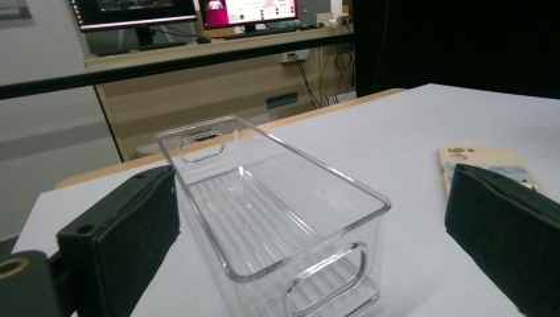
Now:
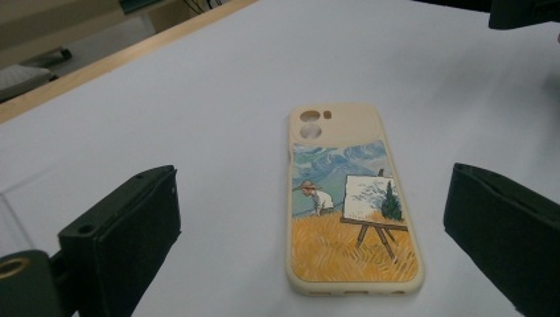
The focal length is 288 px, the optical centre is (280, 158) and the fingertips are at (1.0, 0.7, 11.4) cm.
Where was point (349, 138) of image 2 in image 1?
[492, 162]
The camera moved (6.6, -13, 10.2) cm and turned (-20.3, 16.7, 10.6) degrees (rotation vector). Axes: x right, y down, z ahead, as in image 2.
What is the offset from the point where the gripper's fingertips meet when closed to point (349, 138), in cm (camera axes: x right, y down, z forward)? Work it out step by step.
Same point in image 1: (492, 162)
Lens distortion: small
With the camera's turn undone = (492, 162) rotated by (20.3, -16.7, -10.6) degrees = (382, 33)
Shift in y = 33 − 138 = -105 px
Pixels from centre = 33 − 158 = -125 px
Depth = (focal length × move down − pixels from centre × move ahead) ÷ shift = (288 × (-13) − (-125) × 10.2) ÷ (-105) = (-3744 − (-1275)) ÷ (-105) = -2469 ÷ (-105) = 23.5 cm
Right of the camera = (x − centre x) × depth ÷ focal length = (349 − 280) × 23.5 ÷ 288 = 5.6 cm
Down from the camera = (y − centre y) × depth ÷ focal length = (138 − 158) × 23.5 ÷ 288 = -1.6 cm
From the fingertips = (right, down, depth) − fingertips = (5.6, -1.6, 23.5) − (1.0, 0.7, 11.4) = (4.6, -2.3, 12.1) cm
Would the fingertips close on that exact spot? no
